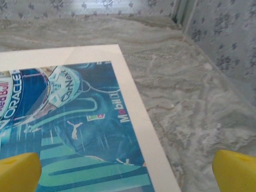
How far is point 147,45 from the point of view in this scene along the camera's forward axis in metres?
0.34

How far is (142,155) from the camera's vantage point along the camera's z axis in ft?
0.63

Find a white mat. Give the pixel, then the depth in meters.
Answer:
(146, 133), 0.210 meters

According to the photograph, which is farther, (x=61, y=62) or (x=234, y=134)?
(x=61, y=62)

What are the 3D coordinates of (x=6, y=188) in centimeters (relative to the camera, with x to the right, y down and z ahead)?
(-4.9, 3.7, 6.9)

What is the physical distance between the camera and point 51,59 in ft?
0.94

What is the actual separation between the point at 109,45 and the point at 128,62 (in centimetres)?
6.0

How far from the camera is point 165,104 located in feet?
0.80

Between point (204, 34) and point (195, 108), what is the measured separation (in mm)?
253

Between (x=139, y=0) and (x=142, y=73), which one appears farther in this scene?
(x=139, y=0)

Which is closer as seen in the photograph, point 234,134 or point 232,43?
point 234,134

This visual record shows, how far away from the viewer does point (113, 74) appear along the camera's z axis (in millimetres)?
275

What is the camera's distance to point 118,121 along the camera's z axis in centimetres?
21.7

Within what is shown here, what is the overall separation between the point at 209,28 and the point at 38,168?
1.408 feet

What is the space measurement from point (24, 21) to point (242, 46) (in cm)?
44.2

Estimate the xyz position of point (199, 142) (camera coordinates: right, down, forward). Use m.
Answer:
(0.085, 0.055, 0.208)

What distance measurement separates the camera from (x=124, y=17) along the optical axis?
41.6 cm

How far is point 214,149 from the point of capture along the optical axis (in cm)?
20.4
